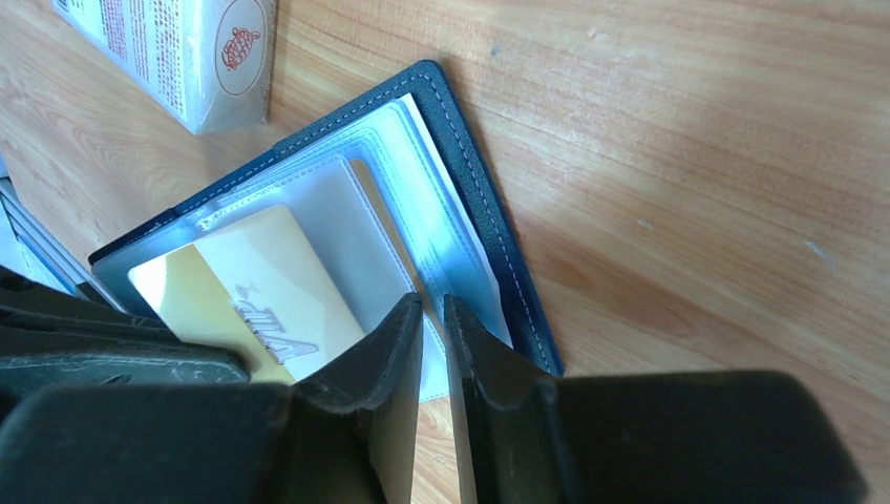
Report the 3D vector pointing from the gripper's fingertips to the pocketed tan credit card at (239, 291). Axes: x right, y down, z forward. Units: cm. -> (-5.6, -0.5, -1.2)
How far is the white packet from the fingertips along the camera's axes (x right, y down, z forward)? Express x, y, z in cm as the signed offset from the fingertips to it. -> (-7.4, -8.3, -0.7)
